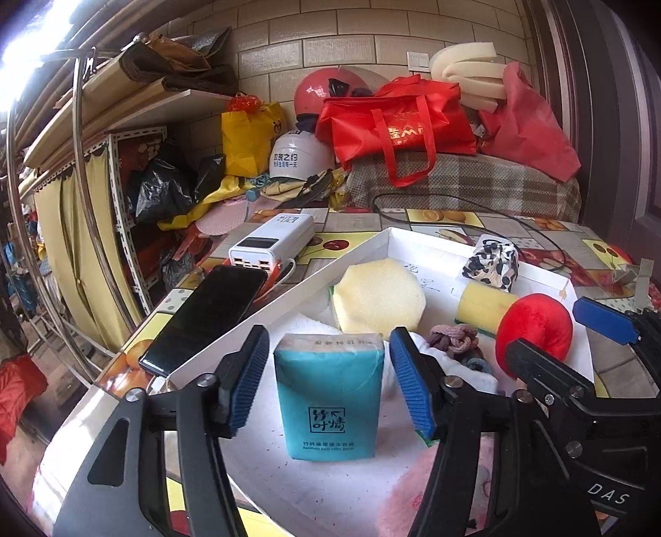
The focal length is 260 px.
Say which is nearer to the lens: the spot at (290,378) or the spot at (371,279).
Answer:
the spot at (290,378)
How far from the camera would you say the spot at (313,244) is (inches)?
Answer:
15.7 in
What depth would a depth sensor at the camera report for the tissue pack at (329,393) (inches)?
Answer:
3.9 in
